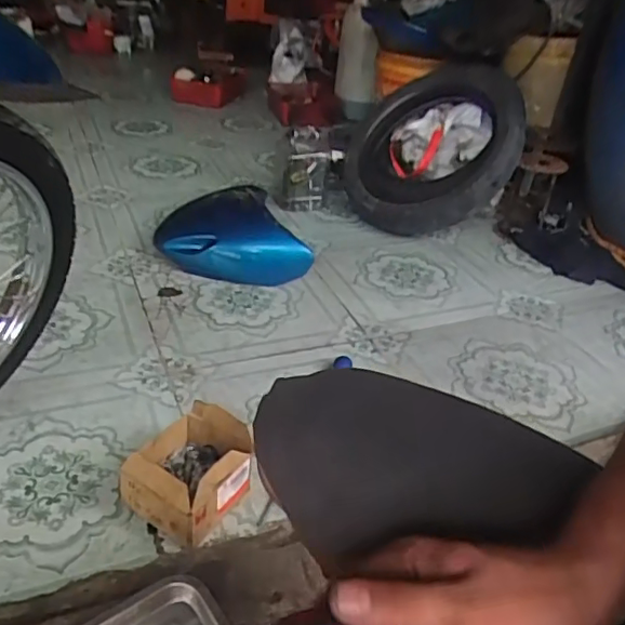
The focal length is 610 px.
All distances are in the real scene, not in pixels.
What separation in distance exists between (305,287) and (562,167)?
71.0cm

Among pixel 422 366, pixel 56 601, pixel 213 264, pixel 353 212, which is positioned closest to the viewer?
pixel 56 601

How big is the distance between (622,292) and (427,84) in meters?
0.77

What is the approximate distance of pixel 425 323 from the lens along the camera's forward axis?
4.163 ft

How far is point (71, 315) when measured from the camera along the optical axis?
1186 mm

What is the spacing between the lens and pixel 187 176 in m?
1.88

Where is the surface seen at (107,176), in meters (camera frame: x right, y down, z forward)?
(-0.608, -0.403, 1.823)

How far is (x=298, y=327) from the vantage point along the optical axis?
4.035ft

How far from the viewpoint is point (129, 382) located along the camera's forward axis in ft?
3.42

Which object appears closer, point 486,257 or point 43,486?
point 43,486

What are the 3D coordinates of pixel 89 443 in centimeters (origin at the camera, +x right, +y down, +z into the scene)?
(-33.3, 19.6, 91.6)

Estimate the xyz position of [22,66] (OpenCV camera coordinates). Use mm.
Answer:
(-306, -259, 647)

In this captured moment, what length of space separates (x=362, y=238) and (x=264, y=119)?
1.08m

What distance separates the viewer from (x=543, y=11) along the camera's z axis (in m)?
1.71

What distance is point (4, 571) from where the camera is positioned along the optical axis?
2.405ft

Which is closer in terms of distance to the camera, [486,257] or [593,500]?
[593,500]

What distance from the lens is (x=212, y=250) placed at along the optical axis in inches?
53.23

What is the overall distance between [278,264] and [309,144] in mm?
460

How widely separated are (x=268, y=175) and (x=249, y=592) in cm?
142.7

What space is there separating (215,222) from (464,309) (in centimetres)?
58.1

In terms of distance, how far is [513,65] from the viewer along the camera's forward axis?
1659 millimetres

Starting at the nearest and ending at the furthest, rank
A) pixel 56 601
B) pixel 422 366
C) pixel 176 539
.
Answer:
1. pixel 56 601
2. pixel 176 539
3. pixel 422 366

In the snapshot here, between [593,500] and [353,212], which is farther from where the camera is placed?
[353,212]
